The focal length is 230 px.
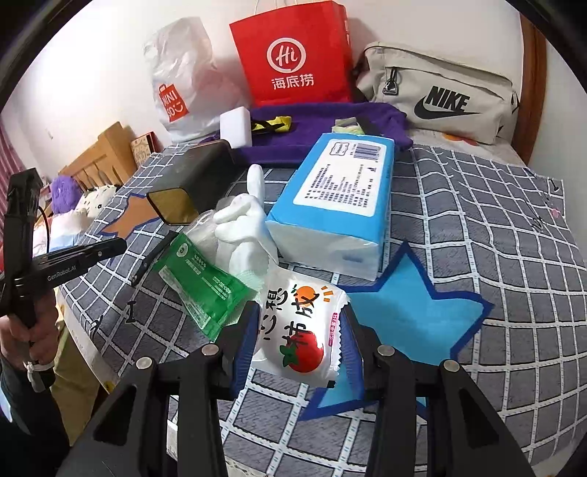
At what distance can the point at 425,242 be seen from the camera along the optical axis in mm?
196

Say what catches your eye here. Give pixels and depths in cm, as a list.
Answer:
- blue star (414, 312): 15.7 cm
- white tomato snack packet (301, 333): 10.9 cm

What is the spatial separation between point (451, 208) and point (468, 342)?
0.465ft

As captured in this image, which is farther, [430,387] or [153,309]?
[153,309]

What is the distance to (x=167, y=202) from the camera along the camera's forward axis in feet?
0.813

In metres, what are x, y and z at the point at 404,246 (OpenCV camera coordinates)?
(0.101, -0.003, 0.199)

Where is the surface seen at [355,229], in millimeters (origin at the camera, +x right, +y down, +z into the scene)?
(39, -14, 152)

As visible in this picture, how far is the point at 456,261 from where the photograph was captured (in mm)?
171

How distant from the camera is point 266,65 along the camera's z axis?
36.4 centimetres

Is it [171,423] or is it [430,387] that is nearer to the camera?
[430,387]

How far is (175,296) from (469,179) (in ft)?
1.334

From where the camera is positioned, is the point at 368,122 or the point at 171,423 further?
the point at 368,122

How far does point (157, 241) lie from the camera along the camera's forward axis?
0.267 meters

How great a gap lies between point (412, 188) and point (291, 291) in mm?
217

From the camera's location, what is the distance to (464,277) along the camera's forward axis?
156mm

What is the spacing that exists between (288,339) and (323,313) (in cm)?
2.2

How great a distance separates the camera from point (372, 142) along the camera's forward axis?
0.704 ft

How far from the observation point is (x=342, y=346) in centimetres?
9.9
